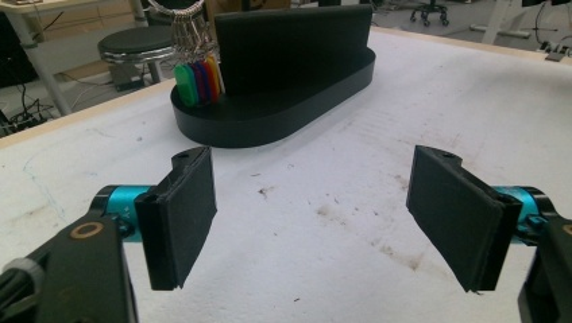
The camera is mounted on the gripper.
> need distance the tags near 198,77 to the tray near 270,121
10.6 cm
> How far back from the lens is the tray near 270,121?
27.6 cm
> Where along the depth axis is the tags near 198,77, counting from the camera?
31.9 cm
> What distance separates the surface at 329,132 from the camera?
30.3 cm
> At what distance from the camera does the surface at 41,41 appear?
139.0 cm
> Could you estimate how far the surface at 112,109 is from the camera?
35.7 cm
